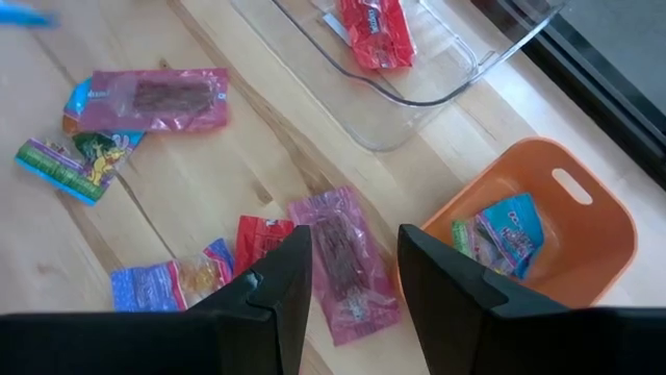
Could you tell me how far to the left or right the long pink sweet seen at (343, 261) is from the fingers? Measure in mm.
2 mm to the left
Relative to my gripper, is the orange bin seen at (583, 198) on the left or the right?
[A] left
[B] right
B
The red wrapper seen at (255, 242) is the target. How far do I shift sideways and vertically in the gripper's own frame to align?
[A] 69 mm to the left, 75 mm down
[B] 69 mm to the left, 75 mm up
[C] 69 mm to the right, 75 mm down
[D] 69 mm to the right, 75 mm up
A
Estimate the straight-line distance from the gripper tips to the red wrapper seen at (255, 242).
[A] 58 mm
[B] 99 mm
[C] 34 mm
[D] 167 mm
D
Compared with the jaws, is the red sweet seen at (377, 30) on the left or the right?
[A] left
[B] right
B
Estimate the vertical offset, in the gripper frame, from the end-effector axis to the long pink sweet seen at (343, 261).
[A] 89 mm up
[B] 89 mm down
B
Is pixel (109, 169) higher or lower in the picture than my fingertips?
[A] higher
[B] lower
A
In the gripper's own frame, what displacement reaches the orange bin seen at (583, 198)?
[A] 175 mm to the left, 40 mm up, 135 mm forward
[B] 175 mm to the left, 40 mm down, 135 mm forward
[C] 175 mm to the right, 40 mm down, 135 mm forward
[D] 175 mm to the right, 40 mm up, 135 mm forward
C
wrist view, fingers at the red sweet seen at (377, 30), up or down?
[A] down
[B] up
B
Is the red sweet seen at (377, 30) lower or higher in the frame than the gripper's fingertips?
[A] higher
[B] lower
A
